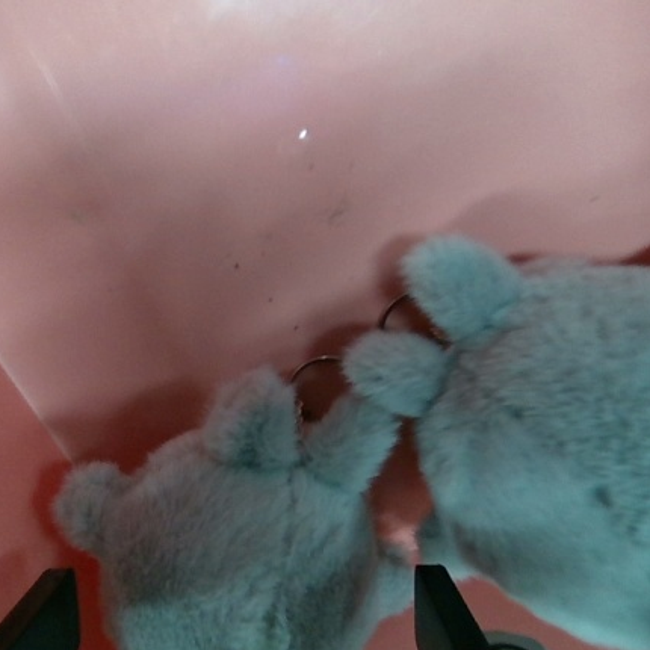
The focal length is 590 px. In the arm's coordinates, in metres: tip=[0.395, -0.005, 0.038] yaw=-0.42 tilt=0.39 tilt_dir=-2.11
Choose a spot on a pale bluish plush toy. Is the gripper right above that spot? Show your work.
Pale bluish plush toy: pixel (248, 575)
Where the gripper would land: (245, 578)
Error right in the picture ≈ 0.003 m
Error up in the picture ≈ 0.018 m
Picture right, in the arm's axes = (cos(yaw), sin(yaw)) = (cos(-0.42), sin(-0.42)) = (0.913, -0.408)
Picture up, in the arm's axes = (-sin(yaw), cos(yaw)) = (0.408, 0.913)
Move = error right · picture right + error up · picture up = 0.003 · (0.913, -0.408) + 0.018 · (0.408, 0.913) = (0.010, 0.015) m
Goal = tip + move = (0.395, -0.005) + (0.010, 0.015) = (0.405, 0.010) m
Distance to move = √(0.010² + 0.015²) = 0.018 m
Lined up (within 0.02 m)? 0.018 < 0.02, so yes
